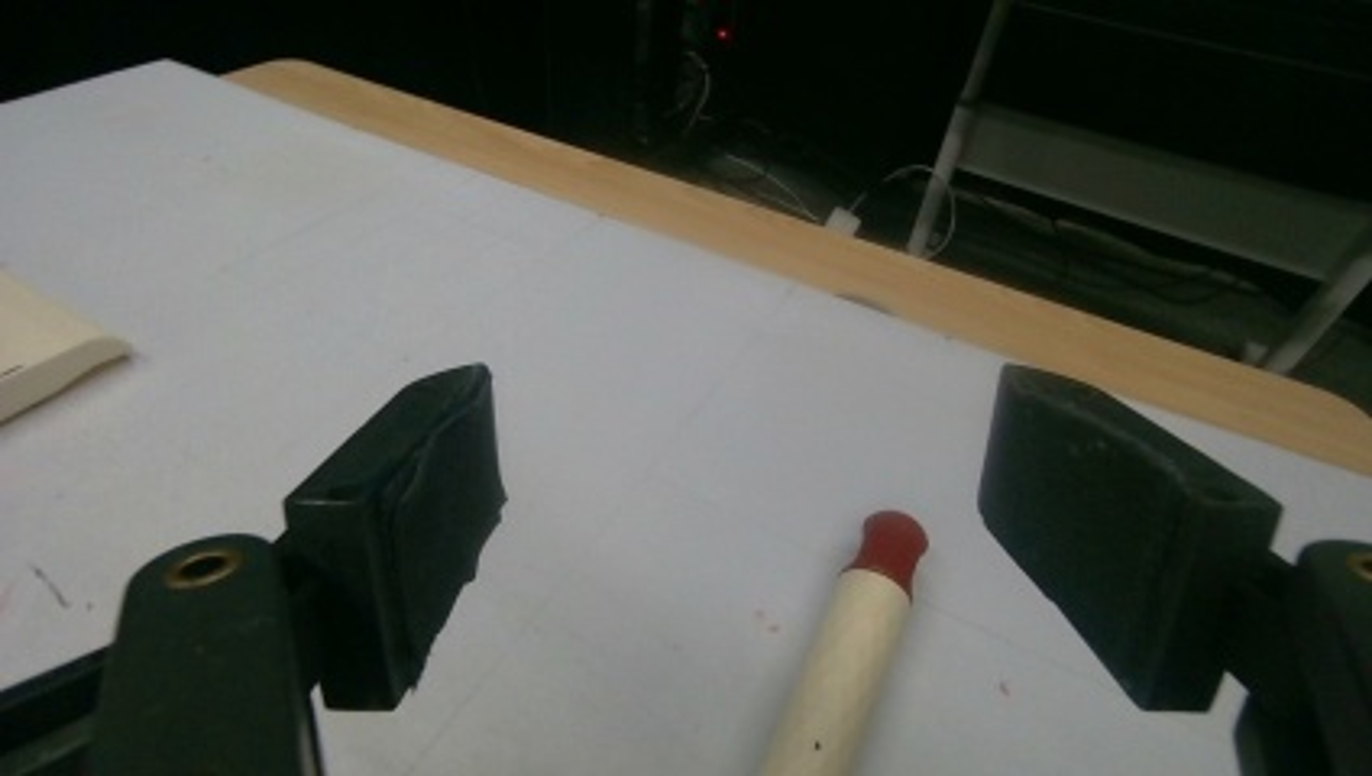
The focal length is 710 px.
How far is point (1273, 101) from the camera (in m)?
1.227
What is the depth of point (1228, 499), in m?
0.065
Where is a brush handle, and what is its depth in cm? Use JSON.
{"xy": [817, 738], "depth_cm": 17.4}
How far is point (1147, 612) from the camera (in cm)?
7.0
